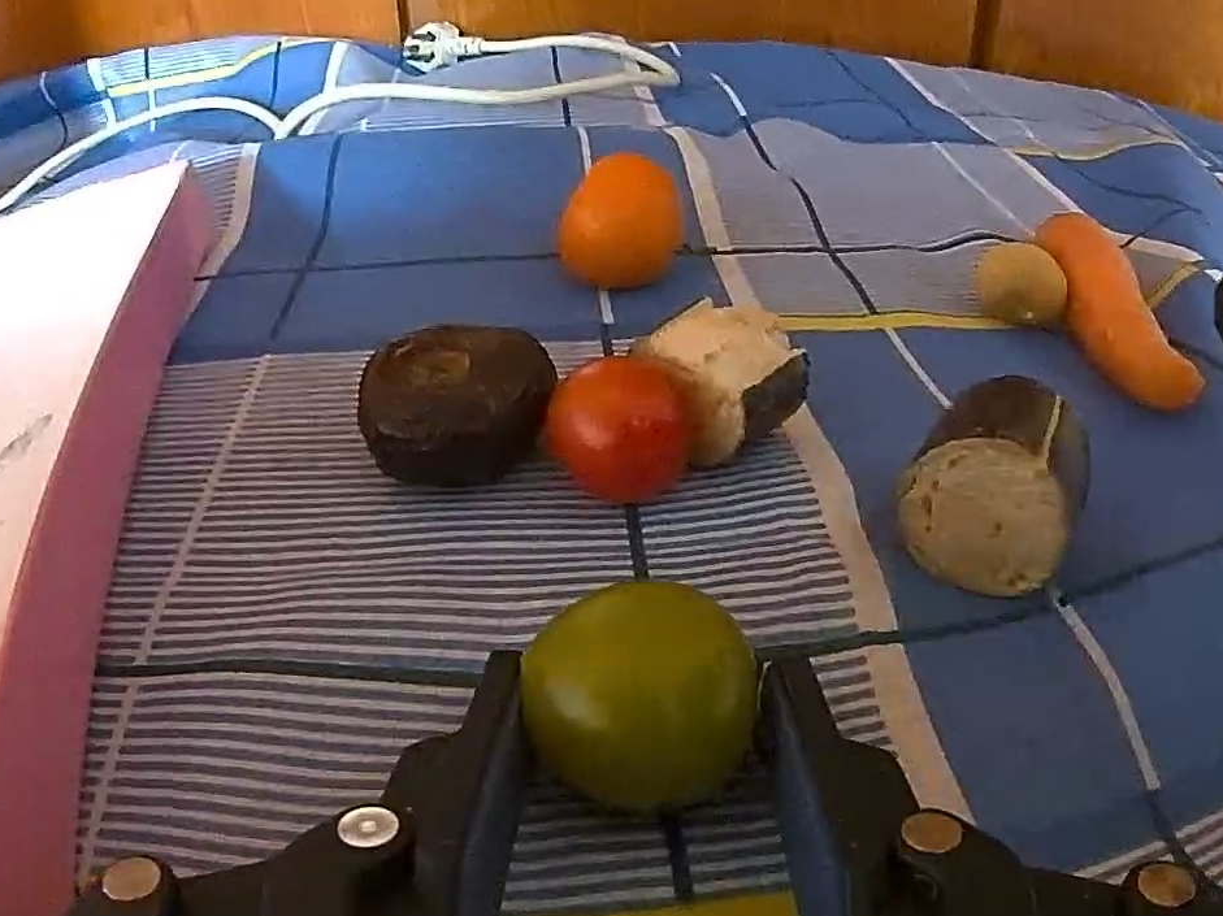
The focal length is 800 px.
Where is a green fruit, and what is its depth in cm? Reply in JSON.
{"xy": [640, 686], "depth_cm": 9.8}
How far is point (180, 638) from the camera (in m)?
0.12
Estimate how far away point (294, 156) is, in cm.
26.7
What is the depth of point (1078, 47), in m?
0.47
